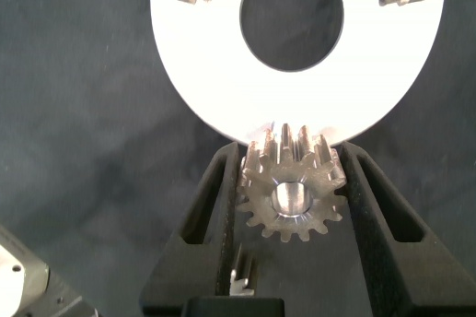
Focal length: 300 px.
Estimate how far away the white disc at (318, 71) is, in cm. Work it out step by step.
True size ≈ 12.7 cm
Opposite edges: (167, 71), (418, 71)
Size in pixels = 418 − 167 = 251 px
Depth = focal length × true size ÷ size in pixels = 300 × 12.7 ÷ 251 = 15.2 cm
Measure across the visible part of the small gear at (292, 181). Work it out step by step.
True size ≈ 3.9 cm
Opposite edges: (290, 239), (294, 139)
Size in pixels = √((294 − 290)² + (239 − 139)²) = 100 px
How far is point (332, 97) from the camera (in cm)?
15.6
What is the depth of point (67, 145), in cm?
19.2
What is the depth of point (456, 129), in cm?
16.4
